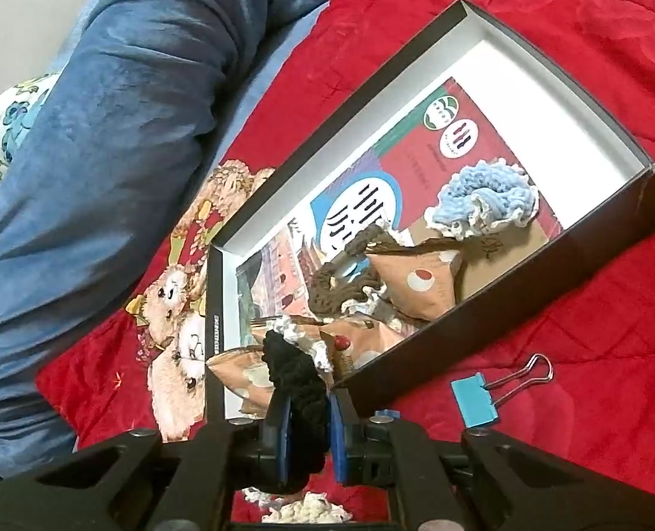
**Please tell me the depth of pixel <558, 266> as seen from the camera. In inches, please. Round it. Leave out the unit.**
7

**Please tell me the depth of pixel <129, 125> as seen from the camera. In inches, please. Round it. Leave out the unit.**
22

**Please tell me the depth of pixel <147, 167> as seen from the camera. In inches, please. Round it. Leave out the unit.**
24

